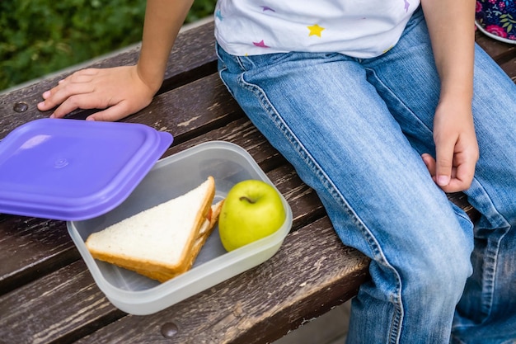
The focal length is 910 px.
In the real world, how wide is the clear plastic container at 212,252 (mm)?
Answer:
123 millimetres, roughly.
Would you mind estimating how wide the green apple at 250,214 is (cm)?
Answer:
My estimate is 6.9 centimetres.
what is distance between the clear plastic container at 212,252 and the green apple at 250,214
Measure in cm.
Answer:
About 8.5 centimetres.
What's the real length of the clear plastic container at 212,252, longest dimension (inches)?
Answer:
That's around 7.5 inches.
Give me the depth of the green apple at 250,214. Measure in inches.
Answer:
About 32.2 inches from the camera.
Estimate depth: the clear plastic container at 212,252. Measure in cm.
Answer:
I'd estimate 88.3 centimetres.
